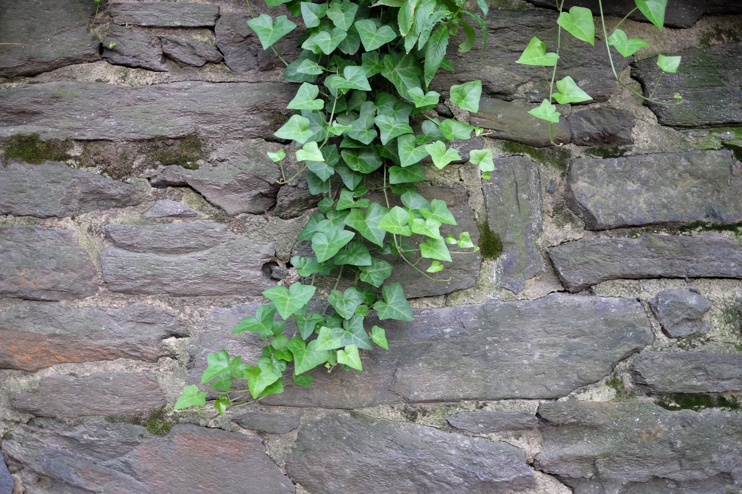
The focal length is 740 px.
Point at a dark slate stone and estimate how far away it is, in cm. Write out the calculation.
Position in the image: (485, 353)
Edges: (266, 400), (648, 323)
Apparent span = sqrt((648 - 266)**2 + (400 - 323)**2) = 390 px
Actual span ~ 43.3 cm
Depth = focal length * actual span / apparent span = 740 * 43.3 / 390 = 82.2 cm
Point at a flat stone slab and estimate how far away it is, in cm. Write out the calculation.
Position in the image: (184, 260)
Edges: (101, 256), (271, 260)
Apparent span = sqrt((271 - 101)**2 + (260 - 256)**2) = 170 px
Actual span ~ 19.2 cm
Depth = focal length * actual span / apparent span = 740 * 19.2 / 170 = 83.6 cm
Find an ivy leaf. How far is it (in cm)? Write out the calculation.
Position in the image: (271, 28)
Edges: (250, 28), (295, 27)
Apparent span = sqrt((295 - 250)**2 + (28 - 27)**2) = 45 px
Actual span ~ 4.8 cm
Depth = focal length * actual span / apparent span = 740 * 4.8 / 45 = 78.9 cm
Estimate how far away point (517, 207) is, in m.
0.833
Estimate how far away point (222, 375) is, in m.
0.803
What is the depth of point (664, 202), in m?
0.826
